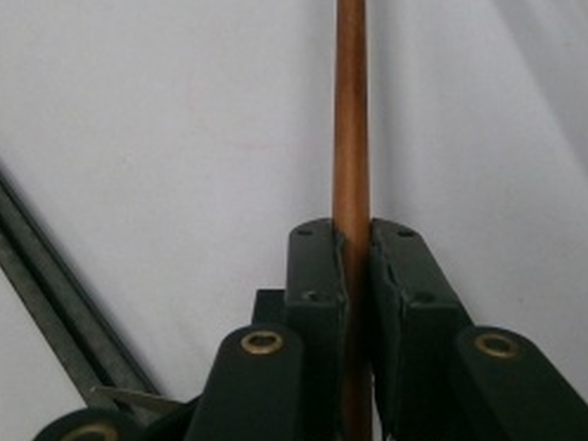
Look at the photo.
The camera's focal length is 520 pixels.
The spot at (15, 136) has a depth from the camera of 14.1 cm.
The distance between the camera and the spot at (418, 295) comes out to 7.4 cm.
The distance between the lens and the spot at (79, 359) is 11.9 cm.
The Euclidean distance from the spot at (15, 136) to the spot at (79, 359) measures 6.5 cm.
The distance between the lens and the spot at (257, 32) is 14.6 cm.
